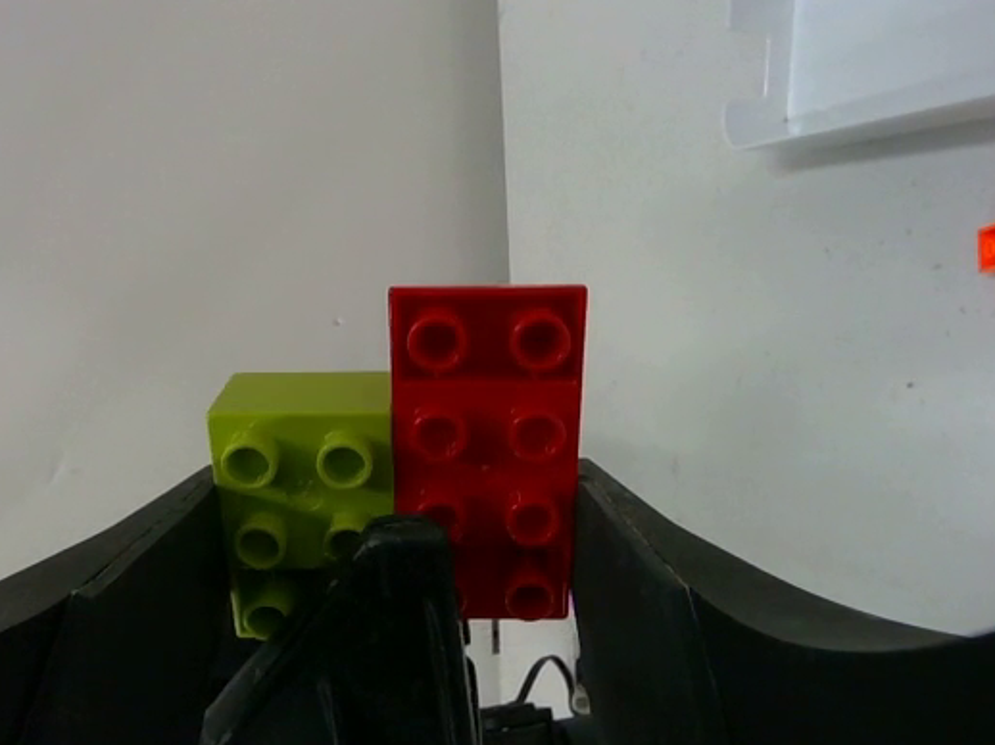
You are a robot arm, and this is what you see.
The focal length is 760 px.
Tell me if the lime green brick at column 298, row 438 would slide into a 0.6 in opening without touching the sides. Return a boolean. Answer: False
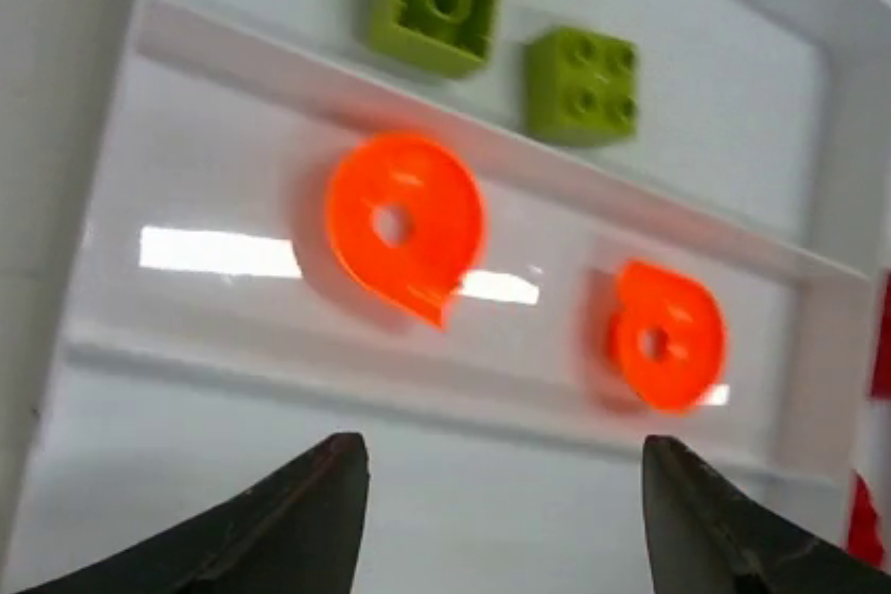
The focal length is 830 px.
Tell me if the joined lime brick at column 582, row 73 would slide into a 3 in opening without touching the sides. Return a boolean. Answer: True
